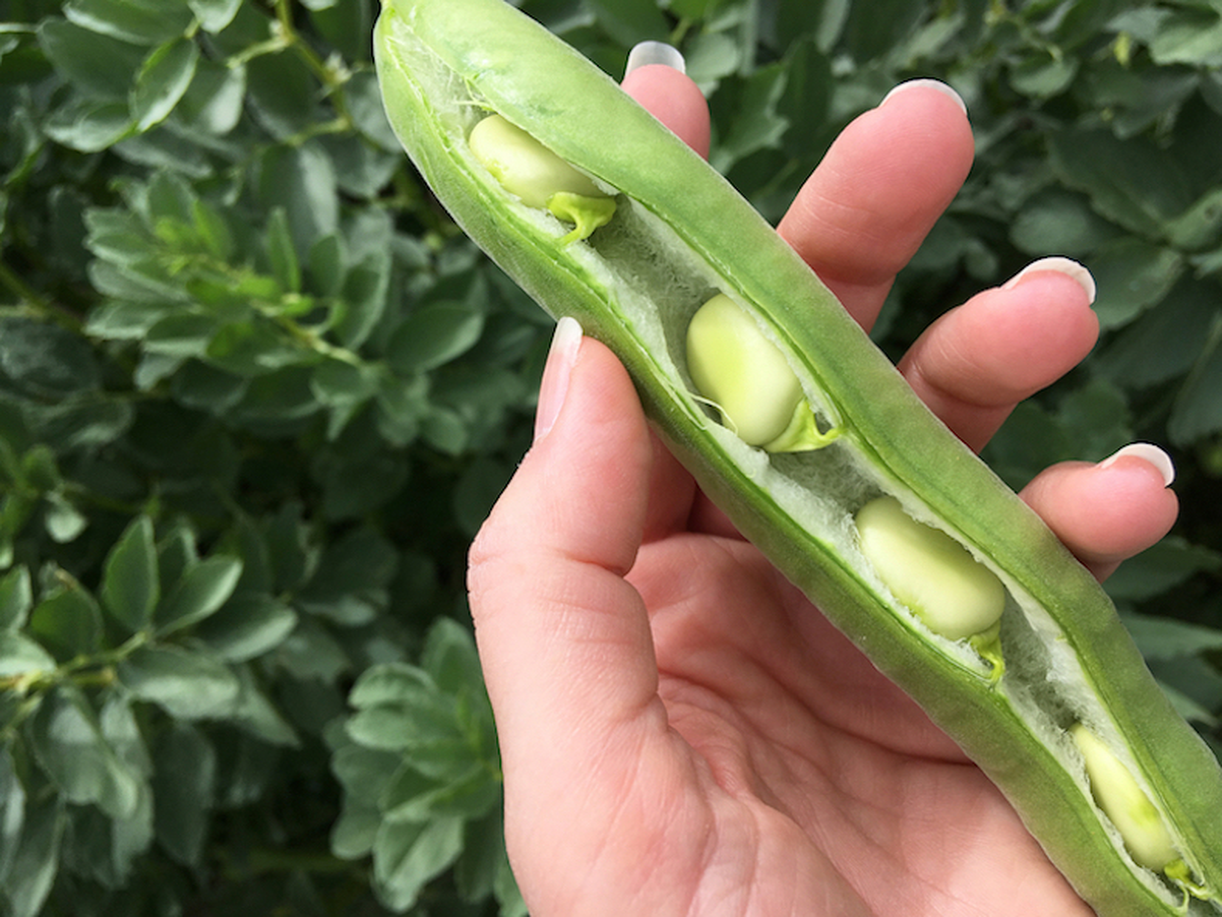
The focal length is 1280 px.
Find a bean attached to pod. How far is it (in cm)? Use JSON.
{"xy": [933, 577], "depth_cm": 15.0}
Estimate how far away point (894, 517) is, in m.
0.154
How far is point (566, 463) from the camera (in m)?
0.146
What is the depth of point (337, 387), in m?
0.188
